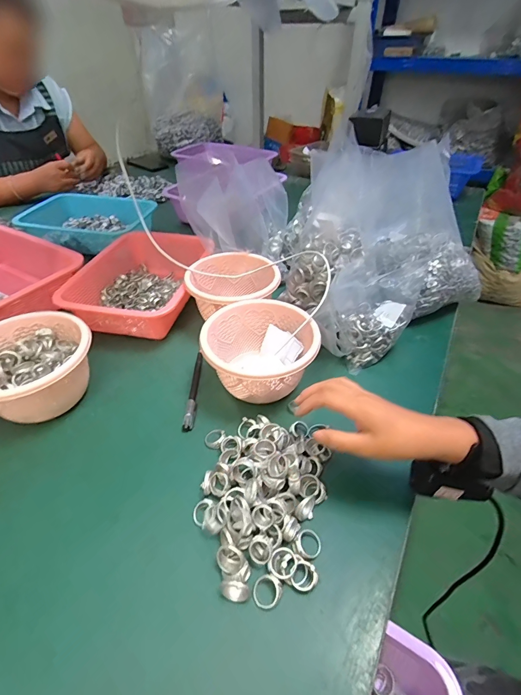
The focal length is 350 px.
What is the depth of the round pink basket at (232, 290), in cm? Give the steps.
Edge pixels: (191, 296), (276, 265)
Actual size ≈ 15.0 cm
Size in the image = √((276 − 191)² + (296 − 265)²) = 90 px
Distance from the camera = focal length × actual size / size in the image = 350 × 15.0 / 90 = 58.3 cm
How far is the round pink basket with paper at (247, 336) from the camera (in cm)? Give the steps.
Edge pixels: (199, 350), (320, 350)
Actual size ≈ 16.2 cm
Size in the image = 320 − 199 = 121 px
Distance from the camera = focal length × actual size / size in the image = 350 × 16.2 / 121 = 46.9 cm
